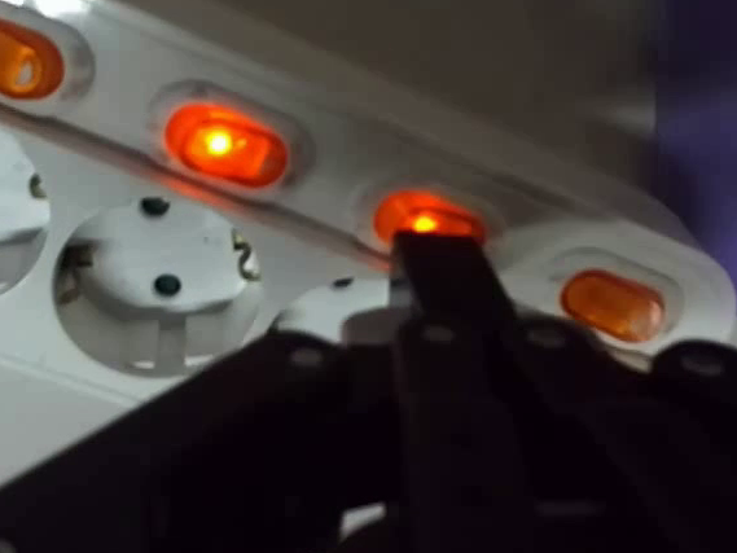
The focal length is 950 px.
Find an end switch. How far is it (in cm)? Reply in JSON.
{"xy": [612, 304], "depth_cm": 18.6}
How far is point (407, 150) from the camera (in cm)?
17.1
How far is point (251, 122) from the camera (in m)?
0.171
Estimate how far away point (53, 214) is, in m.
0.183
